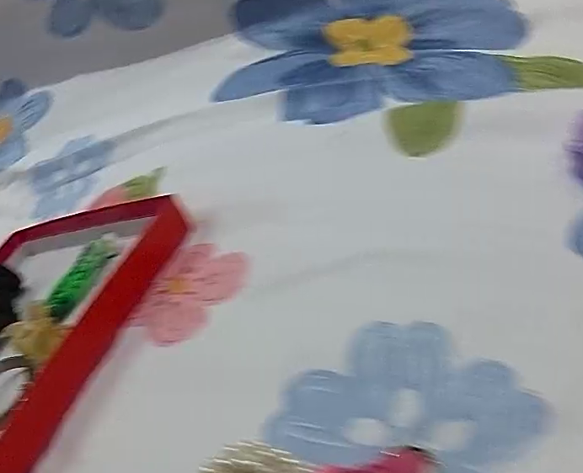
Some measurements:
From the viewpoint, pixel column 271, row 20 is farther than pixel column 302, row 202 by approximately 18.2 cm.
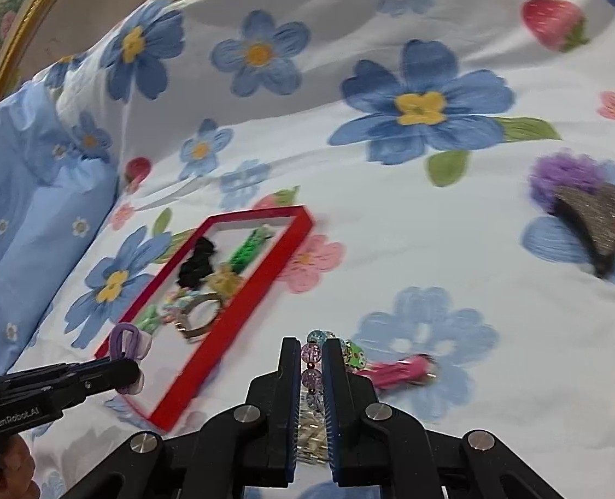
From the viewpoint, pixel column 412, row 173 is farther than pixel column 335, row 385 by approximately 28.1 cm.
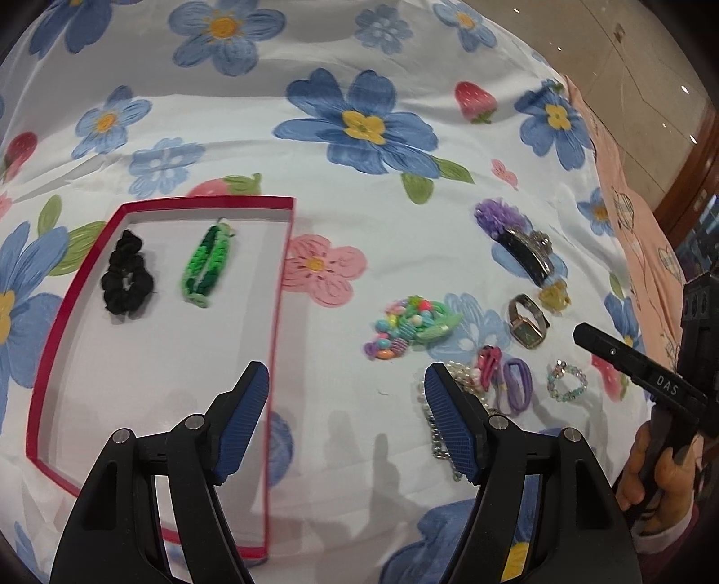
From the viewpoint, pixel column 463, row 216 is farther than pixel column 258, row 293 by approximately 12.3 cm.
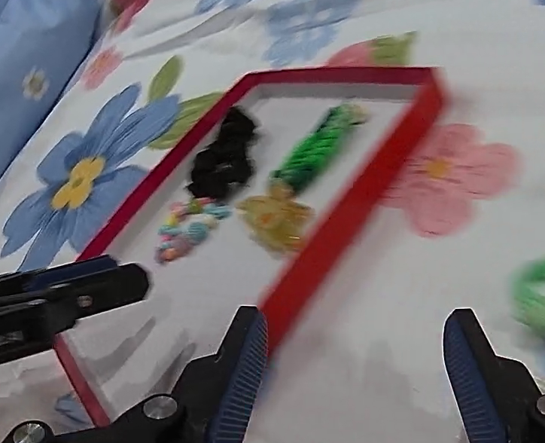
From the viewpoint, pixel column 288, row 41 is farther than pixel column 117, row 334 by approximately 13.5 cm.
